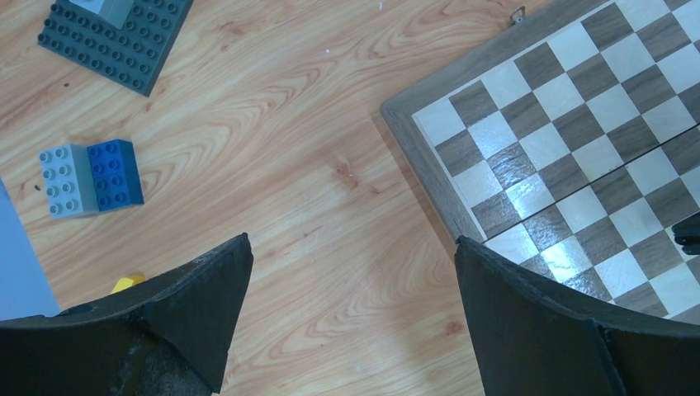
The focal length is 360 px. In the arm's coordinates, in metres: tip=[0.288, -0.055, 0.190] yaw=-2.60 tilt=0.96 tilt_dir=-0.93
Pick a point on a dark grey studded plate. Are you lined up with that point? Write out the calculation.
Dark grey studded plate: at (111, 37)
Spot straight below the gripper: (380, 232)
Offset right in the picture ≈ -0.262 m
Offset up in the picture ≈ 0.188 m
Picture right, in the arm's axes = (cos(yaw), sin(yaw)) = (cos(-2.60), sin(-2.60)) = (-0.857, -0.516)
Picture up, in the arm's axes = (-sin(yaw), cos(yaw)) = (0.516, -0.857)
Move = offset right · picture right + offset up · picture up = -0.262 · (-0.857, -0.516) + 0.188 · (0.516, -0.857) = (0.322, -0.026) m
Target = tip + move = (0.288, -0.055) + (0.322, -0.026) = (0.610, -0.081) m
Length of the move = √(0.322² + (-0.026)²) = 0.323 m
Lined up (within 0.02 m)? 0.323 ≥ 0.02, so no
